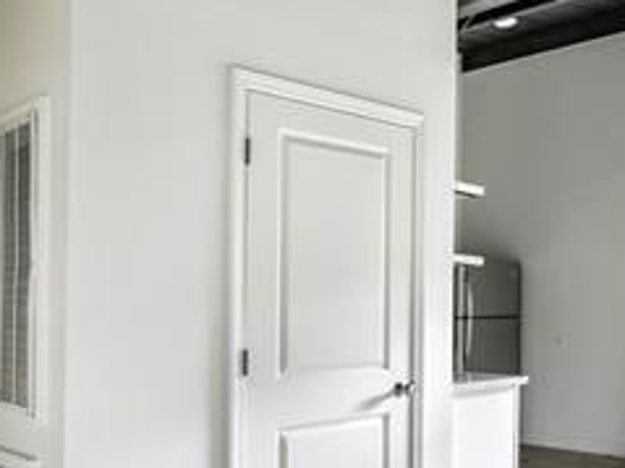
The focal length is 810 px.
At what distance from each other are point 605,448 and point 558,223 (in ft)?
6.79

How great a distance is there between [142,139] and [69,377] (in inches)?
31.9

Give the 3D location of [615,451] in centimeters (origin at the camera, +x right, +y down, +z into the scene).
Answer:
(261, 188, 650)

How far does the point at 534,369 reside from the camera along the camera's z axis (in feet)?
23.6

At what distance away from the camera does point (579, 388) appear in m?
6.83

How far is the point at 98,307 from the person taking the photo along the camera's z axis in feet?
9.13

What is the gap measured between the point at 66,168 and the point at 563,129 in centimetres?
534

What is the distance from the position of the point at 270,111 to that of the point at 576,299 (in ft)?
15.1

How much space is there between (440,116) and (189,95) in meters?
1.29

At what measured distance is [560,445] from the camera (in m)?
6.94

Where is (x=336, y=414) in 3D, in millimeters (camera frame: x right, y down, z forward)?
(108, 745, 3321)

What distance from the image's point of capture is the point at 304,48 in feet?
11.0

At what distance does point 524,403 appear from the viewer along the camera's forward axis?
729cm

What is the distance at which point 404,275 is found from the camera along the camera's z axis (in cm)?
360

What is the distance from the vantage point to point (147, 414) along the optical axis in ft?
9.37

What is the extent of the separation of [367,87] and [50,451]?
1.87m

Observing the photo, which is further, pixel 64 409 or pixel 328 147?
pixel 328 147

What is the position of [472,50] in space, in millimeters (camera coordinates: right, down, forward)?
(1586, -1781, 7893)

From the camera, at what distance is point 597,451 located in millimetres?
6644

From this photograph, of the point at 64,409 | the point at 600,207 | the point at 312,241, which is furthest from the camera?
the point at 600,207

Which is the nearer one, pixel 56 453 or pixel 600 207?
pixel 56 453

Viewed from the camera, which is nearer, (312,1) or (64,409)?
(64,409)

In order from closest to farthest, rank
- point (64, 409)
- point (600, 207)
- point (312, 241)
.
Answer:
1. point (64, 409)
2. point (312, 241)
3. point (600, 207)
